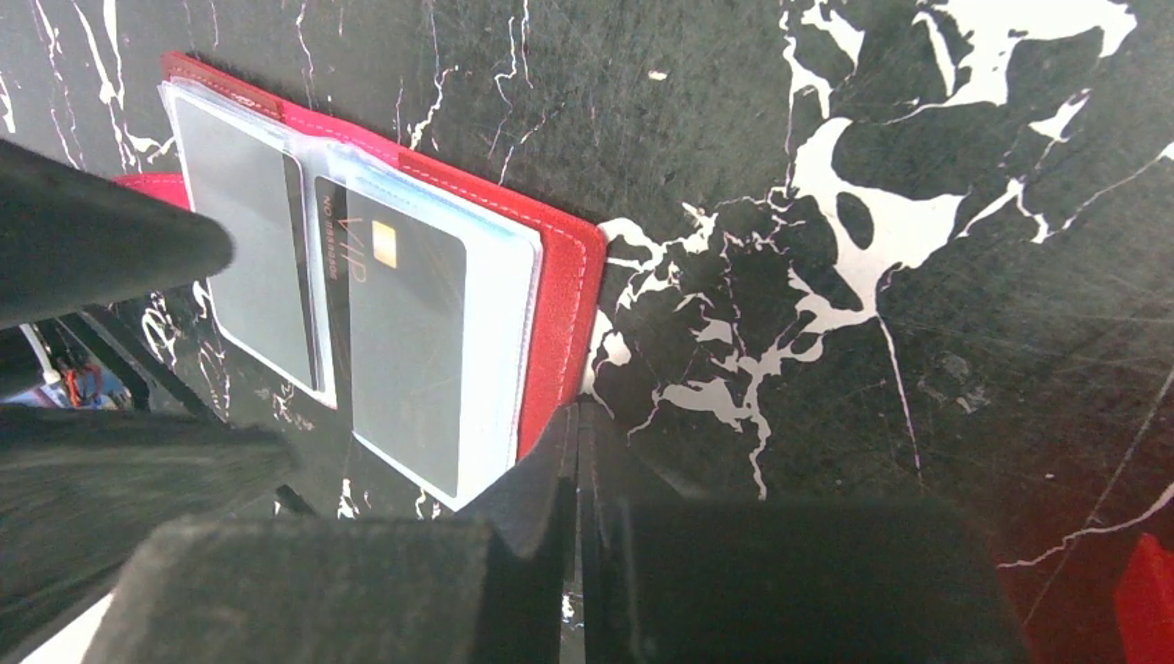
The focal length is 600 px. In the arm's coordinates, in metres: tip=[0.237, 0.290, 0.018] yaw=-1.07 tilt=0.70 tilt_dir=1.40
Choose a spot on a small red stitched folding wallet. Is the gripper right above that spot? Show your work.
Small red stitched folding wallet: at (572, 249)
Going straight down, the gripper lands at: (588, 407)
Error right in the image ~ -0.002 m
Error up in the image ~ 0.042 m
Image right, in the arm's axes = (cos(yaw), sin(yaw)) = (cos(-1.07), sin(-1.07)) = (0.480, -0.877)
Image up, in the arm's axes = (-sin(yaw), cos(yaw)) = (0.877, 0.480)
Move = error right * image right + error up * image up = -0.002 * (0.480, -0.877) + 0.042 * (0.877, 0.480) = (0.036, 0.022) m
New position = tip + move = (0.237, 0.290) + (0.036, 0.022) = (0.273, 0.312) m
Distance to move = sqrt(0.036**2 + 0.022**2) = 0.042 m
Lined up (within 0.02 m)? 0.042 >= 0.02, so no
